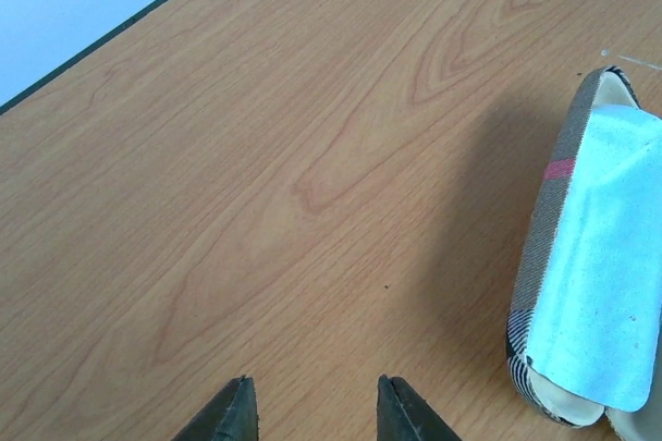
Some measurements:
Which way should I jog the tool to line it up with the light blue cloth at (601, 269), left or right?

right

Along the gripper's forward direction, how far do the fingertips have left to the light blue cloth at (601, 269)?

9.2 cm

